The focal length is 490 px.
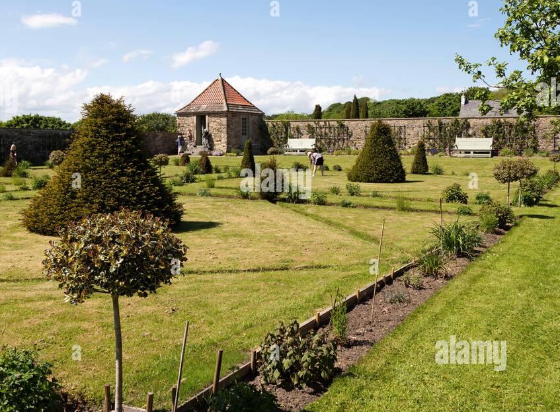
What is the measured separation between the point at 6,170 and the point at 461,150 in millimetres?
34001

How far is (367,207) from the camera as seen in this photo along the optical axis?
19768 mm

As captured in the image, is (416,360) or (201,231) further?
(201,231)

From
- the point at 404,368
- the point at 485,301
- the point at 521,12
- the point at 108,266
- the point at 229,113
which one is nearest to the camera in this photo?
the point at 108,266

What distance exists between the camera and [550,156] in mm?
37083

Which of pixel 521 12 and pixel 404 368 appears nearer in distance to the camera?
pixel 404 368

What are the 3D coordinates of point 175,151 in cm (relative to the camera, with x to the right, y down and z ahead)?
(-977, -505, 4545)

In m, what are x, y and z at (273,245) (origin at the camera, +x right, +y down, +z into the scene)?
(-0.18, 1.08, 13.14)

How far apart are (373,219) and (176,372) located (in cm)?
1229

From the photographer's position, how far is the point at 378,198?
848 inches

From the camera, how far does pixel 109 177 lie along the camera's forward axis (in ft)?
40.6

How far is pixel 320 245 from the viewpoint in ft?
43.5

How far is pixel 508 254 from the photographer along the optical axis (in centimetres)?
1209

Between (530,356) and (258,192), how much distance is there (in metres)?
16.3

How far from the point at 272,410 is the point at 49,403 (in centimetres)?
229

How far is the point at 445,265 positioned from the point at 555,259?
3002 millimetres

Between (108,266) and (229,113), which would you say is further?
(229,113)

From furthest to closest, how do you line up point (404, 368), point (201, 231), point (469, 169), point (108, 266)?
point (469, 169) > point (201, 231) > point (404, 368) > point (108, 266)

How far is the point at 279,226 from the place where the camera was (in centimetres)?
1593

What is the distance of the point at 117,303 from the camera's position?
4.60 meters

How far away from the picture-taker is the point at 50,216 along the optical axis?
13.1 m

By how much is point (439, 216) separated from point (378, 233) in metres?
4.24

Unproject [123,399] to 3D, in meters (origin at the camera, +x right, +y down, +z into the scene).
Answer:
(-1.76, 2.18, 5.43)
